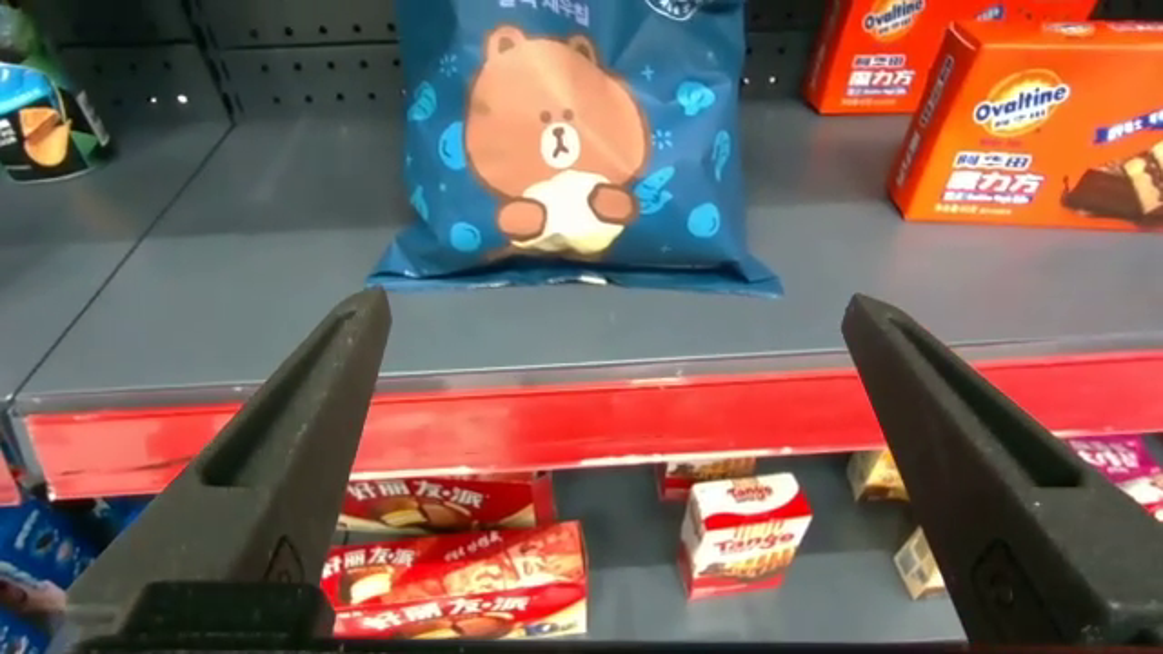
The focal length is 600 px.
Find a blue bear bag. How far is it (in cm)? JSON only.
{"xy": [575, 171], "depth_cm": 25.6}
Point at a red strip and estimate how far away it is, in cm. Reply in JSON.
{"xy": [542, 427], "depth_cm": 26.1}
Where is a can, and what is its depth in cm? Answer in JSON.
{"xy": [55, 137], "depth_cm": 37.5}
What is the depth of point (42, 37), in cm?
36.0
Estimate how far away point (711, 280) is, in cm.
29.7
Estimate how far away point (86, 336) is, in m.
0.282
